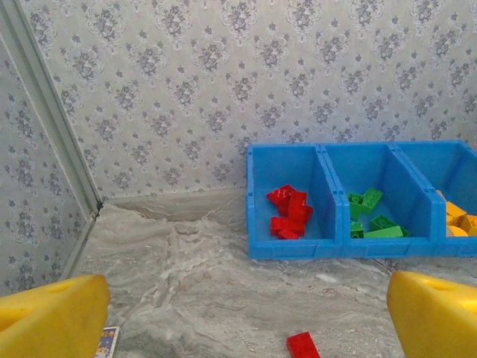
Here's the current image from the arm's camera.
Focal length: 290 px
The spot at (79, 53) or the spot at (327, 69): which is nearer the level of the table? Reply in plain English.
The spot at (327, 69) is lower.
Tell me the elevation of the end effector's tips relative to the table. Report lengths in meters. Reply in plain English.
I'd estimate 0.338 metres.
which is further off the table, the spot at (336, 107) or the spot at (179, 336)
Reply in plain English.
It's the spot at (336, 107).
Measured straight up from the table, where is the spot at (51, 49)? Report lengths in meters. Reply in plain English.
Its height is 0.325 metres.
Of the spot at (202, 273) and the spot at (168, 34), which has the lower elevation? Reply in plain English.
The spot at (202, 273) is lower.
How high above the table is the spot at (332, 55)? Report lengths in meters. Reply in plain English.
It's 0.285 metres up.
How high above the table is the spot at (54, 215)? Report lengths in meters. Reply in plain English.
It's 0.049 metres up.
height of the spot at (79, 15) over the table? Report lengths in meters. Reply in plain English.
Its height is 0.375 metres.
